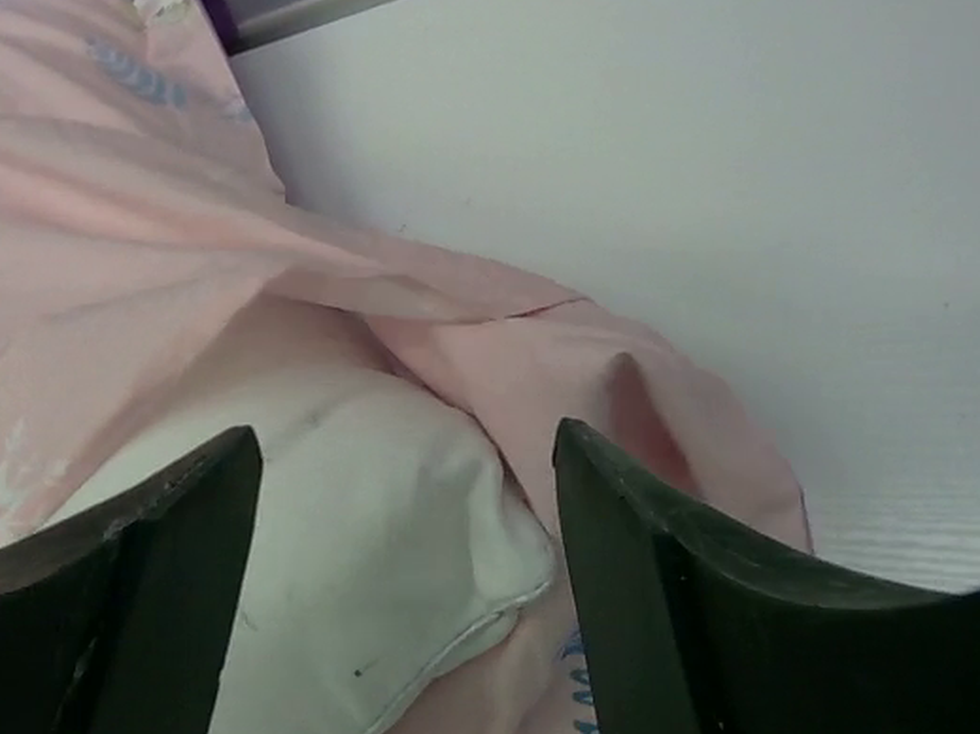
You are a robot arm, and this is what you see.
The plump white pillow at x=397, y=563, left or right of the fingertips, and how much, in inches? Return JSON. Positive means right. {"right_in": -0.2}
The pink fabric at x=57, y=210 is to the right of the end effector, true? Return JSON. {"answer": false}
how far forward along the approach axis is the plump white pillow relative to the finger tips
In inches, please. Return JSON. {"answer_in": 0.6}
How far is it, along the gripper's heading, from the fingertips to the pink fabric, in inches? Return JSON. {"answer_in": 7.1}
